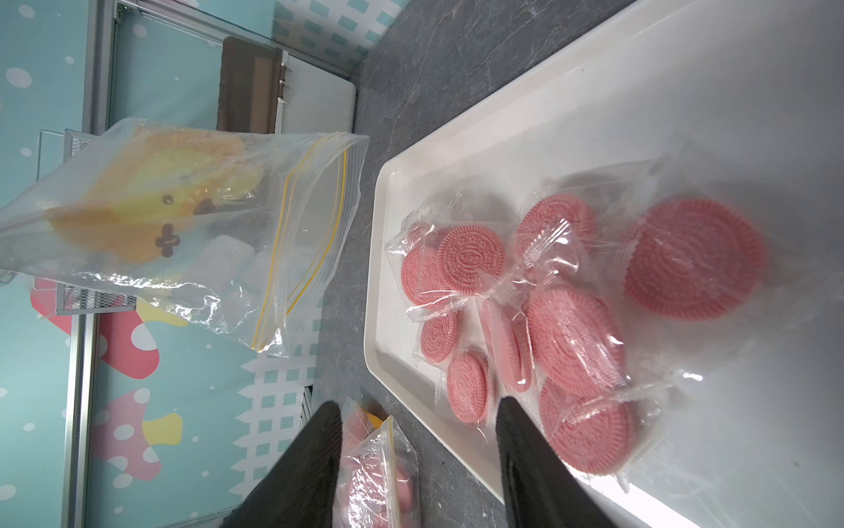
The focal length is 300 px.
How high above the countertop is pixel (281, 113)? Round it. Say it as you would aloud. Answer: thirteen centimetres
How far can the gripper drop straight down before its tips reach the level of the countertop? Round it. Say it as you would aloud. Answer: eleven centimetres
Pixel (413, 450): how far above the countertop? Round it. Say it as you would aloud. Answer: zero centimetres
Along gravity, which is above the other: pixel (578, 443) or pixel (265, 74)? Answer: pixel (265, 74)
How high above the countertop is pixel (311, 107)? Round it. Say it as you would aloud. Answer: eight centimetres
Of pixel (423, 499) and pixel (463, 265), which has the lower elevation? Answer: pixel (423, 499)
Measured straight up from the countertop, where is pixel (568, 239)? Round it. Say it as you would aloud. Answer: three centimetres
